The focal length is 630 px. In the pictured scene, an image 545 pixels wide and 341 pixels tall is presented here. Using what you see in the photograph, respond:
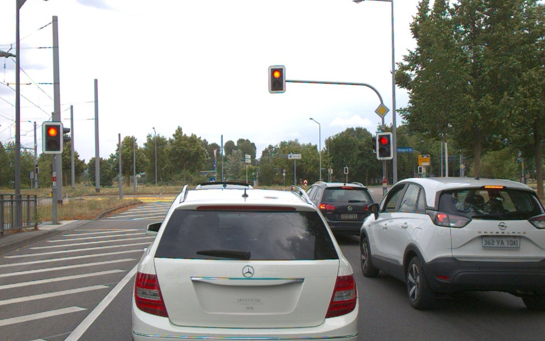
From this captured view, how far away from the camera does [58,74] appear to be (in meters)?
29.3

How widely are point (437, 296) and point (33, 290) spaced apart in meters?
5.35

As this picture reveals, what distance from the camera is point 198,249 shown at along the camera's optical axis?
4.33 m

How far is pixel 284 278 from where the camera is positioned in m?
4.27

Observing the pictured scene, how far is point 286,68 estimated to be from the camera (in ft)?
79.5

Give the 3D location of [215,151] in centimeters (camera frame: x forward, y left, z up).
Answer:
(4352, 395, 125)

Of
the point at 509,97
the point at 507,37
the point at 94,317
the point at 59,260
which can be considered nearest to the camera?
the point at 94,317

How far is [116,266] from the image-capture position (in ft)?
36.7

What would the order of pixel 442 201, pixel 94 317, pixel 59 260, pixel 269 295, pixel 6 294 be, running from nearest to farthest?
pixel 269 295 → pixel 94 317 → pixel 442 201 → pixel 6 294 → pixel 59 260

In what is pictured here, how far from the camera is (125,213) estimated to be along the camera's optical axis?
86.1 feet

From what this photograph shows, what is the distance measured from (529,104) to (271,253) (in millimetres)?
33947

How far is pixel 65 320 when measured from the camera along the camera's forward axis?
6.87m

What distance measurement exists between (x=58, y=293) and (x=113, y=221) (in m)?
14.0

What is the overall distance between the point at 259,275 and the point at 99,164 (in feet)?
155

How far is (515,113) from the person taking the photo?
112 ft

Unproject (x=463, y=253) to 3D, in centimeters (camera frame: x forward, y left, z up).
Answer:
(747, -221, -92)

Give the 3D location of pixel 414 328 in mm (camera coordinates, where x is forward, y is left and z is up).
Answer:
(7023, -1557, -1651)

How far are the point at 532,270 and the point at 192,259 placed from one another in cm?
469

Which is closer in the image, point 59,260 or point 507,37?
point 59,260

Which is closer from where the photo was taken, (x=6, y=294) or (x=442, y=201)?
(x=442, y=201)

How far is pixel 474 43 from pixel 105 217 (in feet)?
71.2

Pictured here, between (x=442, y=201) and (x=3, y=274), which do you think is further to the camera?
(x=3, y=274)

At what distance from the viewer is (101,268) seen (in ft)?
35.5
